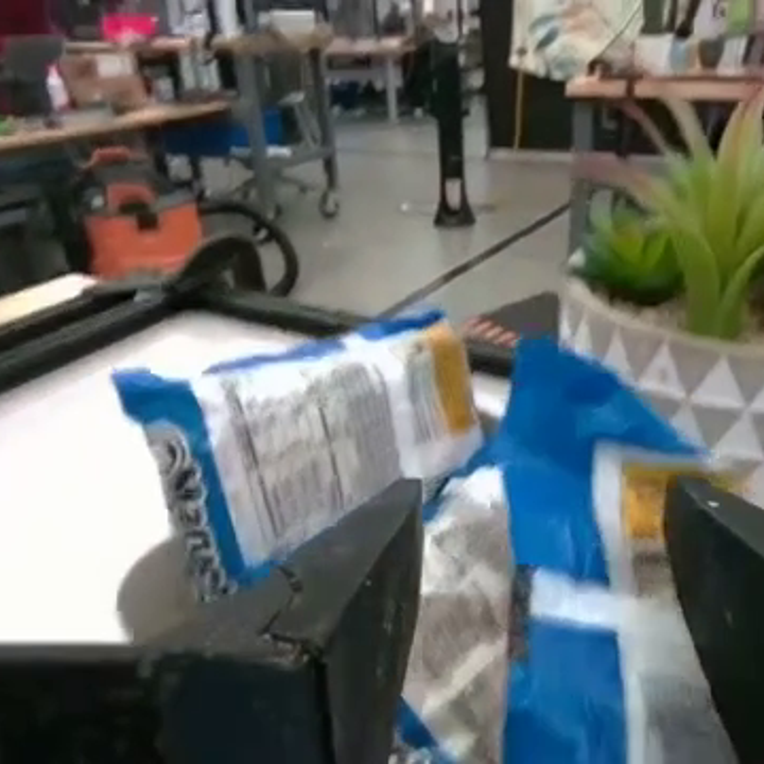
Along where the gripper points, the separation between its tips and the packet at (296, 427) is 77 mm.
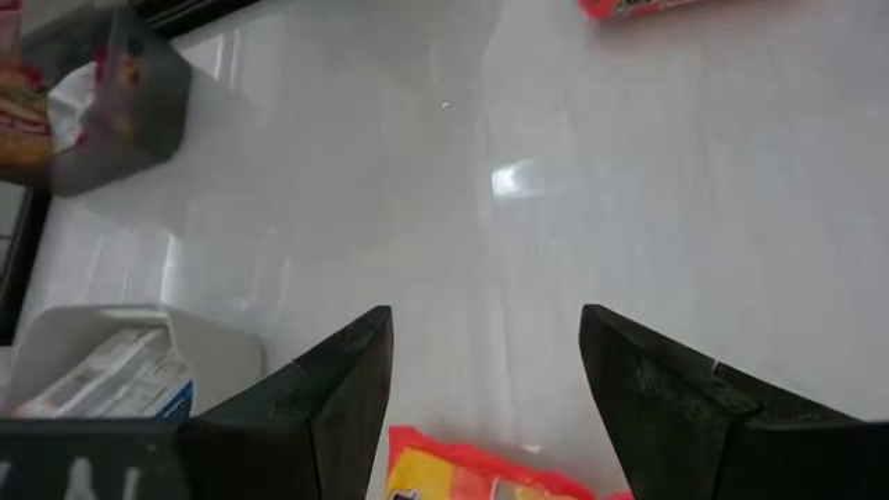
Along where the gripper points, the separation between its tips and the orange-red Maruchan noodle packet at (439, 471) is 80 mm.
